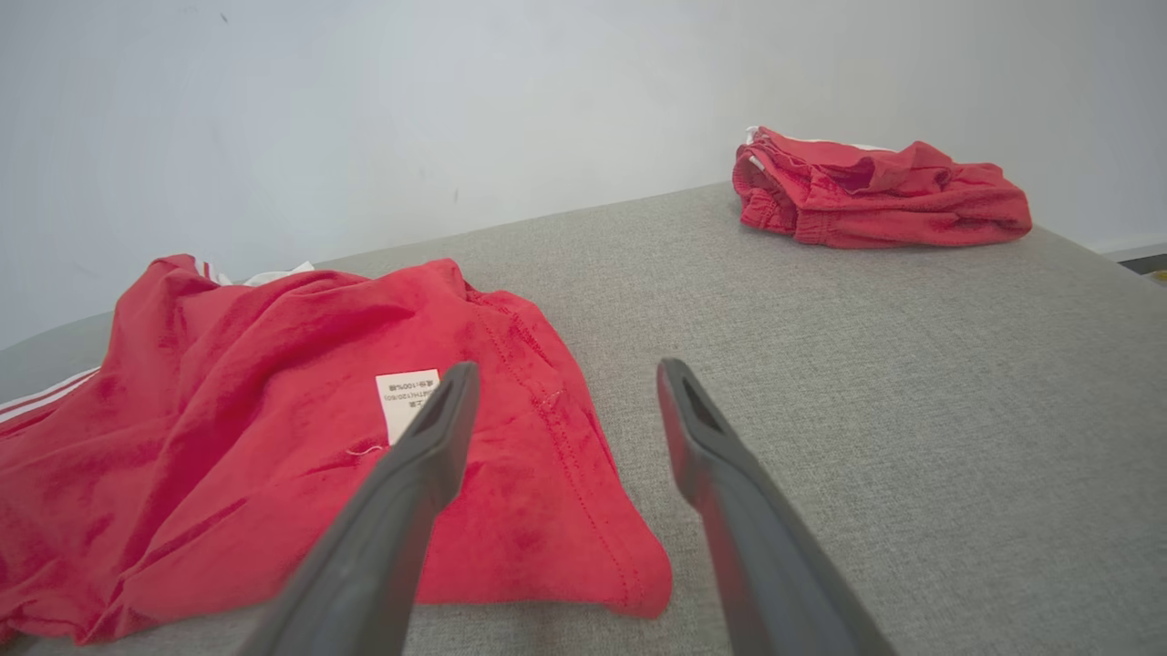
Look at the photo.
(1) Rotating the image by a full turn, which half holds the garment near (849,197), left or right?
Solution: right
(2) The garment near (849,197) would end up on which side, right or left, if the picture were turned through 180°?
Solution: left
